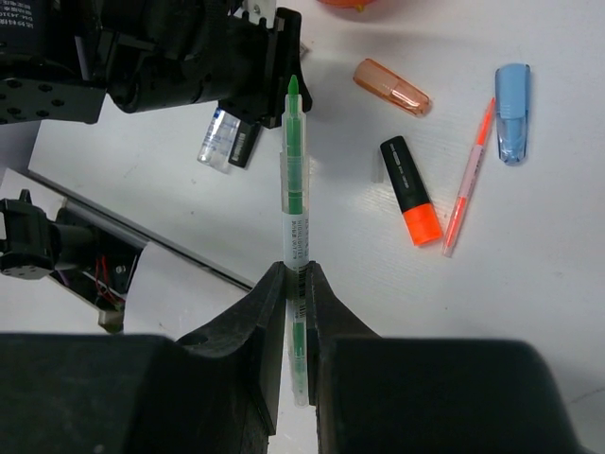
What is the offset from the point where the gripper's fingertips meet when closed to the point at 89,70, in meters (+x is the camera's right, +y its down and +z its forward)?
(-0.120, -0.106, 0.059)

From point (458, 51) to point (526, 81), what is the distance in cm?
7.1

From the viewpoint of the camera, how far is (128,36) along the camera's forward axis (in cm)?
20.6

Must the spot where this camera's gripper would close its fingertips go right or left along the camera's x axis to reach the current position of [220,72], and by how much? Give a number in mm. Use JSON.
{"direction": "left", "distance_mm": 60}

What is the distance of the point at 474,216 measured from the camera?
1.074ft

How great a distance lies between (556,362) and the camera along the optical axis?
0.29 metres

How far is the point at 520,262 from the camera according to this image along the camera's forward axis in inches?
12.15

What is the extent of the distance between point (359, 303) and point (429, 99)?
0.681 feet

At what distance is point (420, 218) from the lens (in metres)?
0.33

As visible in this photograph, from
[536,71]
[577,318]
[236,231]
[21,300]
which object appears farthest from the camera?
[21,300]

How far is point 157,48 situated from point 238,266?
0.871 ft

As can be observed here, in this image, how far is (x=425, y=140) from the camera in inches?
13.84

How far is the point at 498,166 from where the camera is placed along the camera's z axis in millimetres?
322

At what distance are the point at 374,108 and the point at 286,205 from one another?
28.0 centimetres

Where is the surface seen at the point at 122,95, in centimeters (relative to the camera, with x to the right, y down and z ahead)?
(-11.9, -8.2, 23.3)

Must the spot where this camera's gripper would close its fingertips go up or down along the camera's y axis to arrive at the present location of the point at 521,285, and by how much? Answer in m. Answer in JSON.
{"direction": "down", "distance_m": 0.032}

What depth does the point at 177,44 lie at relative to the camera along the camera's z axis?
21.8cm

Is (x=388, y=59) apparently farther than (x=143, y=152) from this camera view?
No

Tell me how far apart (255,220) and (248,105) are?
0.473 feet

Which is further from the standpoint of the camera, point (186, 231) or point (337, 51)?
point (186, 231)

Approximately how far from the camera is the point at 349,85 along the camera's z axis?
1.284 feet

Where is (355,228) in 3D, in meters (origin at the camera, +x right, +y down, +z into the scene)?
(0.045, 0.004, 0.375)

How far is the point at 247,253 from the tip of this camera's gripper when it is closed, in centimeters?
29.0

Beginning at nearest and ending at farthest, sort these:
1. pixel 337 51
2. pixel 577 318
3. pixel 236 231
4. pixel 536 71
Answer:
1. pixel 577 318
2. pixel 536 71
3. pixel 337 51
4. pixel 236 231

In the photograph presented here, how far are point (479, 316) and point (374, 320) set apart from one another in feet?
0.31

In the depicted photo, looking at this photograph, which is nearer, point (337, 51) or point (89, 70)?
point (89, 70)

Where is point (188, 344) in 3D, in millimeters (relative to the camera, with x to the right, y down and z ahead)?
(-23, 23, 69)
